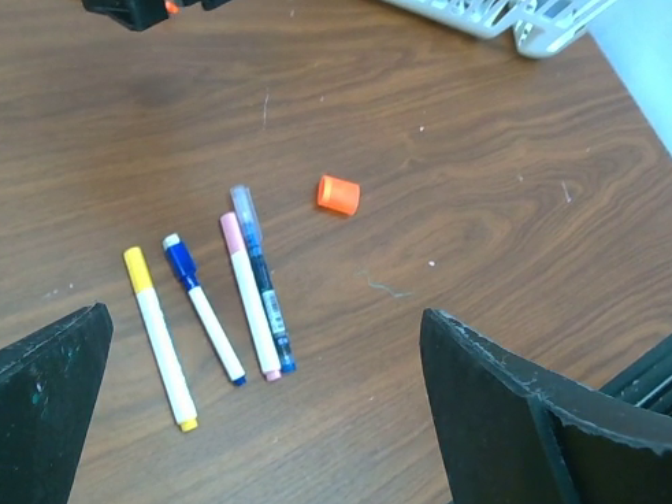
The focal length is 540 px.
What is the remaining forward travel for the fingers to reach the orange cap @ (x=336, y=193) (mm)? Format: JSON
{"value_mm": 228}
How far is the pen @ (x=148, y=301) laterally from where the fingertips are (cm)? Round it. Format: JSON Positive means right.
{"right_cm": -8}
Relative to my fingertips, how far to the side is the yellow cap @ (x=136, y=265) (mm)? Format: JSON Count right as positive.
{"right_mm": -94}
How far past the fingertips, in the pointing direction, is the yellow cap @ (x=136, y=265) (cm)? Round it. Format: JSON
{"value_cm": 14}
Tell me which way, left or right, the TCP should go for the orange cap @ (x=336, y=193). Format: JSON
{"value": "right"}
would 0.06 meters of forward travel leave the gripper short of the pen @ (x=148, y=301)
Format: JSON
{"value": true}
